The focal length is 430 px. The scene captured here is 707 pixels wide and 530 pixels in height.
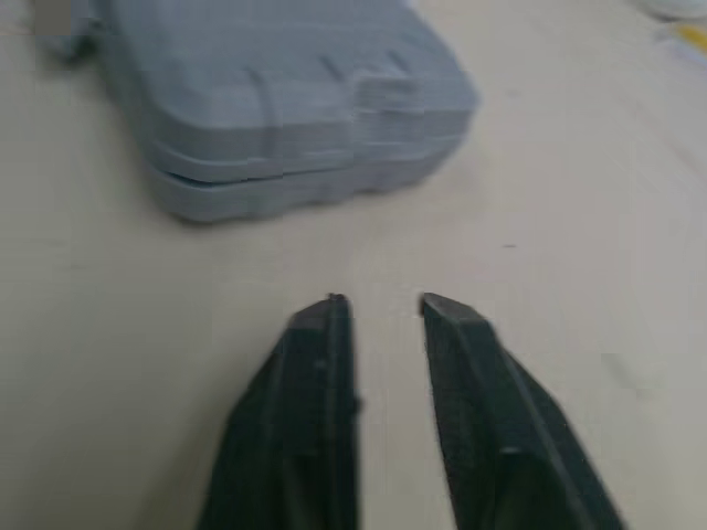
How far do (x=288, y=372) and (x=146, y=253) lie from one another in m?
0.079

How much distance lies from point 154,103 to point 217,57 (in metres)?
0.022

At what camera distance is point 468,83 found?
16.2cm

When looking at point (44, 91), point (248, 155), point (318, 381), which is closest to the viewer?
point (318, 381)

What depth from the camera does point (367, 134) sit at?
0.139 metres

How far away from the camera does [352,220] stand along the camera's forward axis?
0.159 m

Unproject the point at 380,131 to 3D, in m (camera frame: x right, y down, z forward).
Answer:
(0.008, -0.043, 0.143)

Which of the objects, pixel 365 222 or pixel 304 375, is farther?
pixel 365 222

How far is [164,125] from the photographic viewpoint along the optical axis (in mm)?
111

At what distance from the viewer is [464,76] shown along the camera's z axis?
16.3cm

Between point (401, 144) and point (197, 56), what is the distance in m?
0.070

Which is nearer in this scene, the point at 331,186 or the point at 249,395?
the point at 249,395

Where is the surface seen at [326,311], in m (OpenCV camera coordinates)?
(-0.006, 0.009, 0.082)

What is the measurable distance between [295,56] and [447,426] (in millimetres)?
112

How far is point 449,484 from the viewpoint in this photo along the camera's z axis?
7.3 centimetres

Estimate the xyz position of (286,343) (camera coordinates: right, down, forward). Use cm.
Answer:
(-1.2, 1.3, 7.2)

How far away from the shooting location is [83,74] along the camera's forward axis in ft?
0.504

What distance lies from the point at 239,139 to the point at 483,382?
0.283ft

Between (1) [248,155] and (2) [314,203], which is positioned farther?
(2) [314,203]

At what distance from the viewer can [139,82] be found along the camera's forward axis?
0.385 feet

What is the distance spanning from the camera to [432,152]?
0.166 meters

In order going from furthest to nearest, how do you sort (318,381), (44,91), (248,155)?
(44,91), (248,155), (318,381)
